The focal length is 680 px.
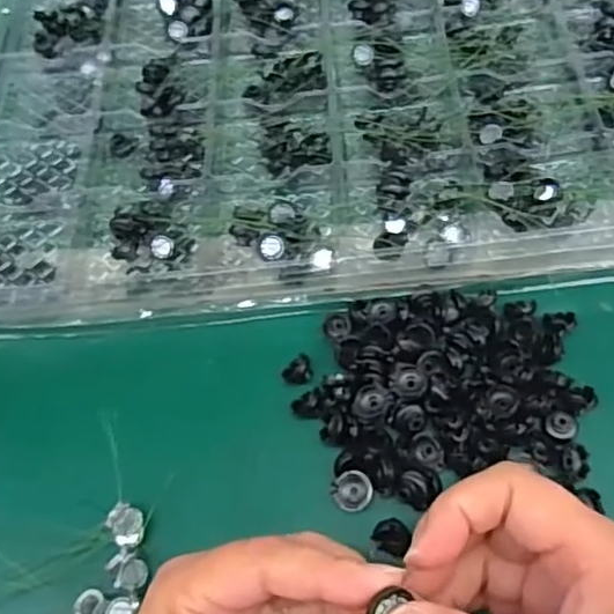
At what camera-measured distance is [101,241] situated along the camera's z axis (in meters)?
0.374

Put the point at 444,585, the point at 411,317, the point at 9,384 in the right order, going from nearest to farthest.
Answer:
1. the point at 444,585
2. the point at 411,317
3. the point at 9,384

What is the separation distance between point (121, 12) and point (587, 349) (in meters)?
0.373

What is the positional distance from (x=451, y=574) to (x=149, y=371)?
182 mm

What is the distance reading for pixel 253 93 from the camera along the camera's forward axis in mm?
408

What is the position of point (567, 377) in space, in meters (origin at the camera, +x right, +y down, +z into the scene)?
(0.123, 0.033, 0.315)

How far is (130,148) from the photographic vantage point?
0.401 m

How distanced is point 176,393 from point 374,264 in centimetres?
11.8

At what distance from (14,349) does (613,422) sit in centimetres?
30.6

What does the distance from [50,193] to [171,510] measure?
0.638ft

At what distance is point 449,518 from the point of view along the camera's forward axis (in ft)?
0.702

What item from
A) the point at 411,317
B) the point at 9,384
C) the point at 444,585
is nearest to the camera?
the point at 444,585

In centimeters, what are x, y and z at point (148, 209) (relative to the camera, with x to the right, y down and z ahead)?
(-8.4, -5.3, 36.8)

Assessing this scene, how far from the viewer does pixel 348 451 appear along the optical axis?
1.028 feet

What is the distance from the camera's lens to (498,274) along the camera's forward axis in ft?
1.148

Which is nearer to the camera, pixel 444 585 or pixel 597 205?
pixel 444 585

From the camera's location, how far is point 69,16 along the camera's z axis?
465 millimetres

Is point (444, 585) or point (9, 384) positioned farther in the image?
point (9, 384)

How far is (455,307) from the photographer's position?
33.3cm

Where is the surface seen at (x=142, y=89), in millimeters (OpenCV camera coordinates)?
(-100, -135, 418)

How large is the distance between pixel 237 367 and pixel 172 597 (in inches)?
5.23

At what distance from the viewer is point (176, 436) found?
332mm
